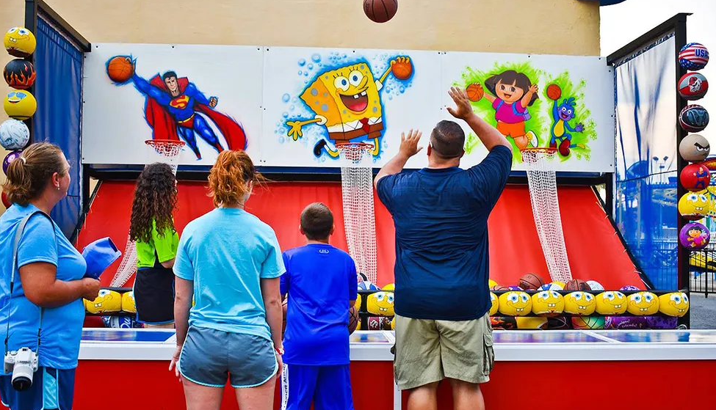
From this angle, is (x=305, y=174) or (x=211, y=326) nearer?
(x=211, y=326)

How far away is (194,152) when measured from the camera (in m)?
6.68

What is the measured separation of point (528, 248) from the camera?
675 cm

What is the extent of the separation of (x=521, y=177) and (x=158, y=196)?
4.46m

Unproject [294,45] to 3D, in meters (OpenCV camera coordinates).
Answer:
(-0.79, -1.98, 7.50)

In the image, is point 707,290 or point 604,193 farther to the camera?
point 707,290

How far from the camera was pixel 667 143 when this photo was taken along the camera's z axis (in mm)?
6187

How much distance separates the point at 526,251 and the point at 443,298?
4.26 meters

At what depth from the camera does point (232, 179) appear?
7.85ft

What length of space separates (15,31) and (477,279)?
15.2 feet

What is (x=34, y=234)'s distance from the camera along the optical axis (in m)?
2.23

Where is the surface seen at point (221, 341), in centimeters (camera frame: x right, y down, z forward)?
(-51, 51, 226)

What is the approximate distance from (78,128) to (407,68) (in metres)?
3.67

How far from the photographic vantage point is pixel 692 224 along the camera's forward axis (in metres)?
5.50

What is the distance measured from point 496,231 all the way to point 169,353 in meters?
4.47

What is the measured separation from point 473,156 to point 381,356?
13.3 feet

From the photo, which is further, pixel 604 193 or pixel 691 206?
pixel 604 193

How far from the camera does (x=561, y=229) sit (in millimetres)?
6480

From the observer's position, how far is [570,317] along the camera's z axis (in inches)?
216

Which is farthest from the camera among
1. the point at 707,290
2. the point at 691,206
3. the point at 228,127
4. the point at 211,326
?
the point at 707,290

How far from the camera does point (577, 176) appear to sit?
7141 mm

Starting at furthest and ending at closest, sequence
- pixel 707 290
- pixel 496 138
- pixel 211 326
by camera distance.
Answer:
pixel 707 290 > pixel 496 138 > pixel 211 326

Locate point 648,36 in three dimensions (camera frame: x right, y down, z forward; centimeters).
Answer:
(304, -177, 632)
